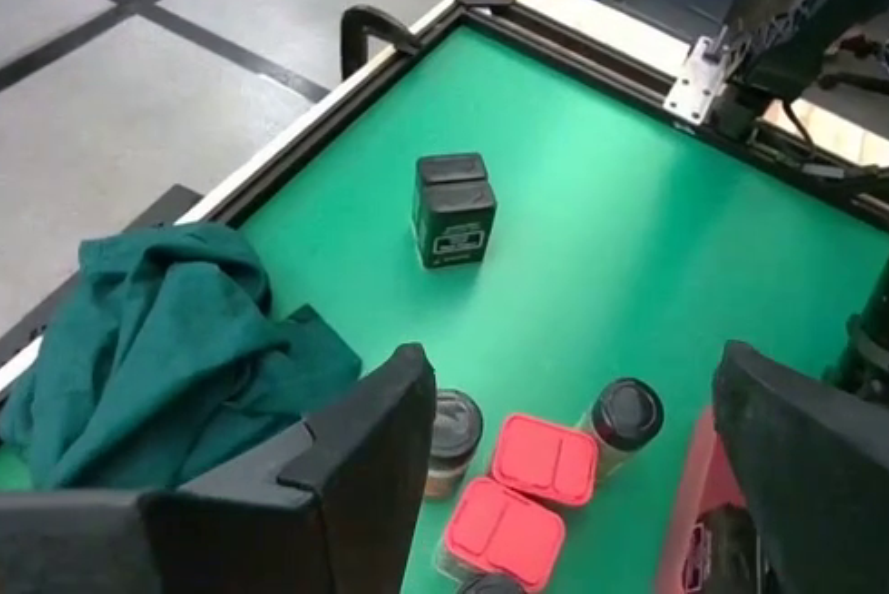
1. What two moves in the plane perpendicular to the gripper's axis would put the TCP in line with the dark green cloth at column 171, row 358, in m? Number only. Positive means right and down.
-0.233, 0.123
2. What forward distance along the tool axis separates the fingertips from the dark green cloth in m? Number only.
0.234
